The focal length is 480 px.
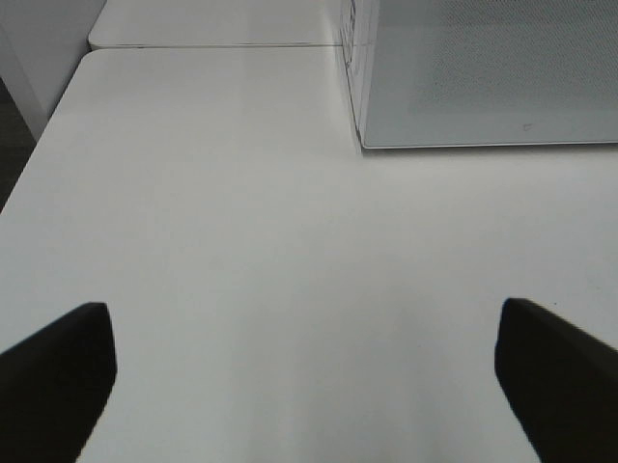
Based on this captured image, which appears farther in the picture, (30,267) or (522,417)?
(30,267)

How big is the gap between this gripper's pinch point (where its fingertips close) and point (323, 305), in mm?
297

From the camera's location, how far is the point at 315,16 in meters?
0.764

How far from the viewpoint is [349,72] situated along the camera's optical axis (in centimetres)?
60.6

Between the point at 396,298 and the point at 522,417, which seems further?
the point at 396,298

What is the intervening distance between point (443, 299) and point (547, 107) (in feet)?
0.811

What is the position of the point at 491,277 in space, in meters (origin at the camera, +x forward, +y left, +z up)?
(0.433, -0.167, -0.060)

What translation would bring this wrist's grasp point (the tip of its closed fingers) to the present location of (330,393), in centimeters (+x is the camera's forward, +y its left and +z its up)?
(24.1, -1.8, -10.6)

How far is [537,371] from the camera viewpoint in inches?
4.11

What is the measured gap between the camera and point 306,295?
420mm

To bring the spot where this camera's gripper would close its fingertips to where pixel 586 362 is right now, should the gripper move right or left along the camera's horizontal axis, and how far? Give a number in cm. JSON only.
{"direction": "right", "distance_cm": 5.1}

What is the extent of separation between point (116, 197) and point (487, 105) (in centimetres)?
39.9

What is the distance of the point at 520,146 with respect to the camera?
0.553 meters

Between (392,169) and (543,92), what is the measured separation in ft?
0.556

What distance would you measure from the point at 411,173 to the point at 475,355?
0.212 metres

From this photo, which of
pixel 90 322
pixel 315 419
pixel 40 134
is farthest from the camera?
pixel 40 134

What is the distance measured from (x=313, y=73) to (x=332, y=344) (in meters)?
0.401

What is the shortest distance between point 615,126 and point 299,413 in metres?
0.461

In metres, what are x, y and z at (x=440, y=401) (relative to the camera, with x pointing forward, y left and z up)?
(0.358, -0.099, -0.143)

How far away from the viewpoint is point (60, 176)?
522 millimetres

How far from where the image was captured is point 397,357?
38.1cm

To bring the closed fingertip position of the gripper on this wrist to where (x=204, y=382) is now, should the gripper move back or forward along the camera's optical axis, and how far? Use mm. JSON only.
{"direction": "forward", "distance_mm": 246}

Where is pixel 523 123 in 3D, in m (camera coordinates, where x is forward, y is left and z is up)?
(0.523, -0.236, 0.094)

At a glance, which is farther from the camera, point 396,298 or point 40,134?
point 40,134

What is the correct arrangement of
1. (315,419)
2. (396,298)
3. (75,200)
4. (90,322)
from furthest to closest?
(75,200), (396,298), (315,419), (90,322)

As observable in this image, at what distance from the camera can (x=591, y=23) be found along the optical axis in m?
0.441

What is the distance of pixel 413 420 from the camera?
1.144 ft
